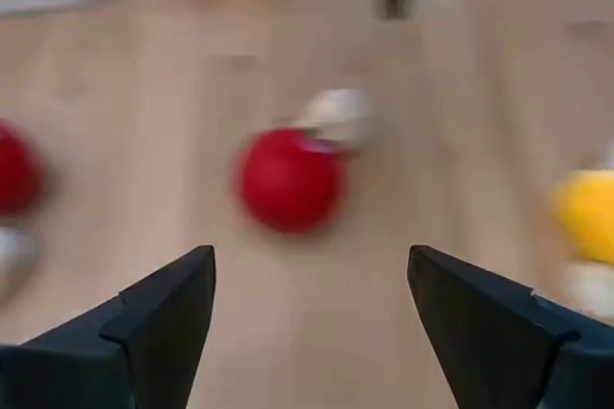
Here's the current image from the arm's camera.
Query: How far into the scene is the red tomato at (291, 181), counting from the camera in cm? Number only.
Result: 22.4
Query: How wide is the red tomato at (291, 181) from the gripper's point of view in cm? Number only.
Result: 6.4
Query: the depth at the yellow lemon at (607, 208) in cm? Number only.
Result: 23.8
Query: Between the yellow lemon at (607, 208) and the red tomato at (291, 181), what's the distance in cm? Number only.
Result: 19.6
